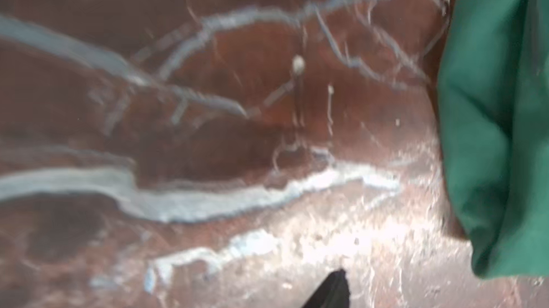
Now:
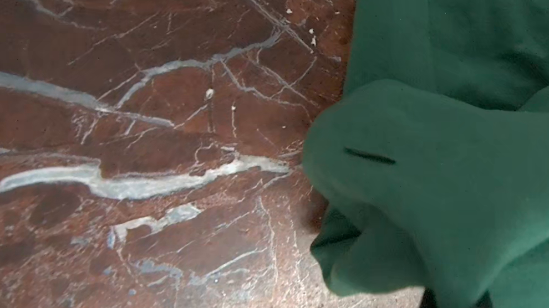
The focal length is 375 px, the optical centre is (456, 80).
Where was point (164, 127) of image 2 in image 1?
[230, 114]
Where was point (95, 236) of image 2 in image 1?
[127, 276]
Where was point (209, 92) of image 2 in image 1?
[298, 63]
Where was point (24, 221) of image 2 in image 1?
[17, 252]
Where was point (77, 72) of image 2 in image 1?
[97, 15]
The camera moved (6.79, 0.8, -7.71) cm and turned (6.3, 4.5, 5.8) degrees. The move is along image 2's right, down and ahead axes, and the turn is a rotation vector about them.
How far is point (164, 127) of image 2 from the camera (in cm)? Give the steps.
Match in image 1: (230, 114)
Lens distortion: small
Corrected for the turn = (230, 114) rotated by (-6.3, -4.5, -5.8) degrees = (190, 185)
Disparity in y = 185 − 127 = 58 px
Pixels from centre = 185 − 80 = 105 px
Depth = (focal length × move down − pixels from centre × move ahead) ÷ disparity = (375 × 0.8 − 105 × (-7.71)) ÷ 58 = (300 − (-809.55)) ÷ 58 = 1109.55 ÷ 58 = 19.1 cm
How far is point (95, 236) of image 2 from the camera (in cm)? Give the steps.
Match in image 1: (127, 276)
Lens distortion: small, but non-square pixels can throw off triangulation
Estimated depth ≈ 17.3 cm
